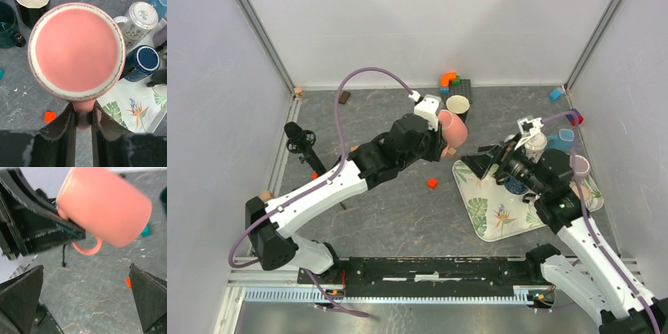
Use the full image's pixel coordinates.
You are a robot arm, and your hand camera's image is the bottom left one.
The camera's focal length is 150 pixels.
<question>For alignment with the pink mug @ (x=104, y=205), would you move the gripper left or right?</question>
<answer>right</answer>
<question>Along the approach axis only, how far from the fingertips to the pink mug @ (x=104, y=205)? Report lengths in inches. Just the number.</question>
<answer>2.5</answer>
